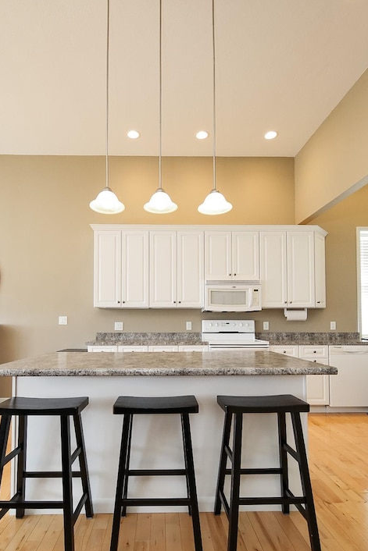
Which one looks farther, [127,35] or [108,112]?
[108,112]

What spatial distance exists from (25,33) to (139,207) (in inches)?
92.8

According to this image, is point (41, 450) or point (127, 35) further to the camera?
point (127, 35)

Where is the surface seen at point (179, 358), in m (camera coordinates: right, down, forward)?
(-0.03, 0.52, 2.20)

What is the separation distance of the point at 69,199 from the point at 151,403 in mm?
3863

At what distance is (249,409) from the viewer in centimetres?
168

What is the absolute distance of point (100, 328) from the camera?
473 cm

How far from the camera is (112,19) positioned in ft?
9.39

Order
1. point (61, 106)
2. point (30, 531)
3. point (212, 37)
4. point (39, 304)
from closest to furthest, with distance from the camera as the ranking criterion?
point (30, 531), point (212, 37), point (61, 106), point (39, 304)

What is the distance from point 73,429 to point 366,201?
4687mm

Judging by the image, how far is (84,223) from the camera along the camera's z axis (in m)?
4.93

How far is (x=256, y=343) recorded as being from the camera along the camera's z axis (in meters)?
4.35

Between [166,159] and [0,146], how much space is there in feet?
7.08

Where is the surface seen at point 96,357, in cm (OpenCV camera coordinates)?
(-56, 53, 228)

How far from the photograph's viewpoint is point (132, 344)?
176 inches

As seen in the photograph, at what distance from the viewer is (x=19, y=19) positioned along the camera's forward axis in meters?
2.82

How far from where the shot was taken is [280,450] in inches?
78.7

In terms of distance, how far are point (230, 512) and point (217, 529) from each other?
0.37 meters

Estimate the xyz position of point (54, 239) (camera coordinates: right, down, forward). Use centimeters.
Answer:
(-174, -46, 488)

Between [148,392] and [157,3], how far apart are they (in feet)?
8.79

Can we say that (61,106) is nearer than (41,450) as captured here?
No

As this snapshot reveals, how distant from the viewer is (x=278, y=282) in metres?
4.65

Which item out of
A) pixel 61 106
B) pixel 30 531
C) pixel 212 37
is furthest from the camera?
pixel 61 106
